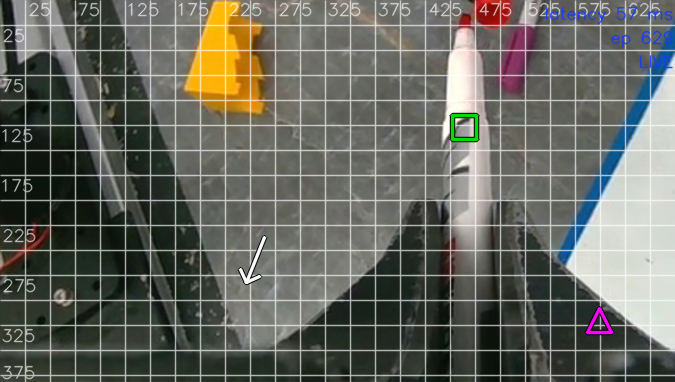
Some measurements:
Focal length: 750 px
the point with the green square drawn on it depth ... 0.15 m
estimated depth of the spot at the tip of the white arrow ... 0.45 m
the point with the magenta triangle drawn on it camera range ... 0.08 m
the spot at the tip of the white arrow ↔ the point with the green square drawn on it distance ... 0.32 m
